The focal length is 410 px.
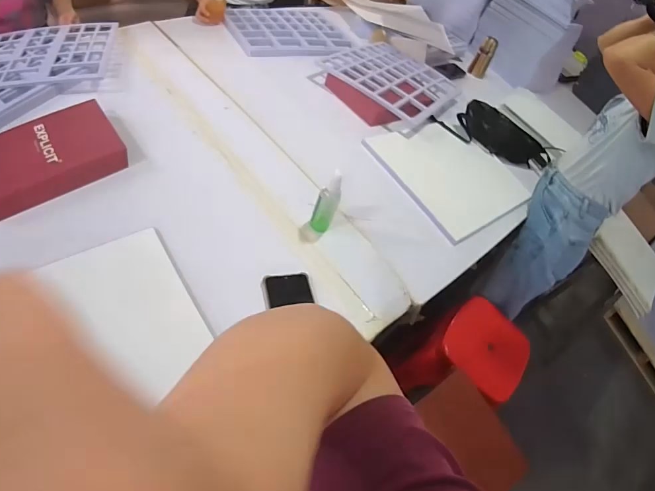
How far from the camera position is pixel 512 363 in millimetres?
1054

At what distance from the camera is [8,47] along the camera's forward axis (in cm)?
87.2

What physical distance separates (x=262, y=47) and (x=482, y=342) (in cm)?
111.4

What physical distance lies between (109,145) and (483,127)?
3.501 feet

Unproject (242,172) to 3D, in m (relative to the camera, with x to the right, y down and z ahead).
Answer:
(-0.178, -0.156, 0.842)

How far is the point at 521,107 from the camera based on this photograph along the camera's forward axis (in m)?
1.471

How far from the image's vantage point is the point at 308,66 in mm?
1195

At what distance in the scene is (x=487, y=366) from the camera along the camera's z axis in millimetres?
1035

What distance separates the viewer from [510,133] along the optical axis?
4.040ft

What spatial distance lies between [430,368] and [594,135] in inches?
30.30

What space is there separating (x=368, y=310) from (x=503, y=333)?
0.608 metres

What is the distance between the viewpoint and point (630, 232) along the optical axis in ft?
5.161

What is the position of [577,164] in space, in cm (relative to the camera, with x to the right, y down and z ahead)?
(66.0, -20.5, 90.4)

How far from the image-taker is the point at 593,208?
0.870 metres

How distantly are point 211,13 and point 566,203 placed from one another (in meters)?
1.279

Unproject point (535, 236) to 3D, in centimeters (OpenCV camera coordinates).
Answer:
(57.2, -2.4, 101.4)

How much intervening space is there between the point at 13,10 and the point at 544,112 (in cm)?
216.8

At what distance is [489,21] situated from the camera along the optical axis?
167.9 centimetres
